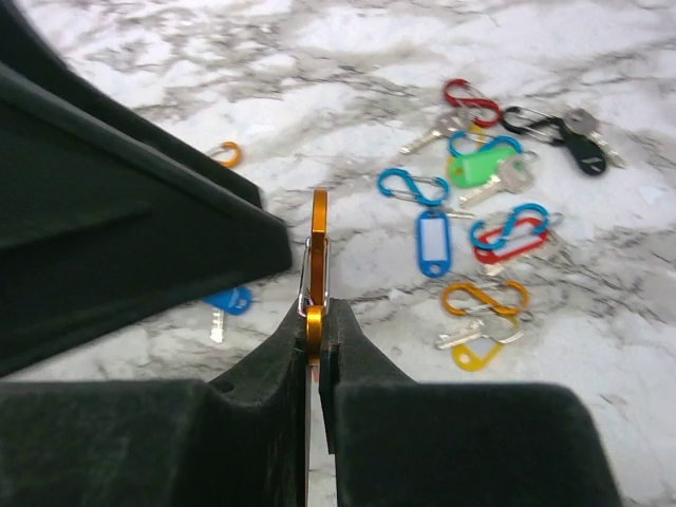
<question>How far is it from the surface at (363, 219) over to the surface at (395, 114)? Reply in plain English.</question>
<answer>The 3D distance between the surface at (363, 219) and the surface at (395, 114) comes to 3.6 inches.</answer>
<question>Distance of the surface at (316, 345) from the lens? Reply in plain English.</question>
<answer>The camera sees the surface at (316, 345) at a depth of 4.1 inches.</answer>
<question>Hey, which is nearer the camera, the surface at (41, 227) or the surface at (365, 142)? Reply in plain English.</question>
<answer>In the depth comparison of the surface at (41, 227) and the surface at (365, 142), the closer one is the surface at (41, 227).</answer>
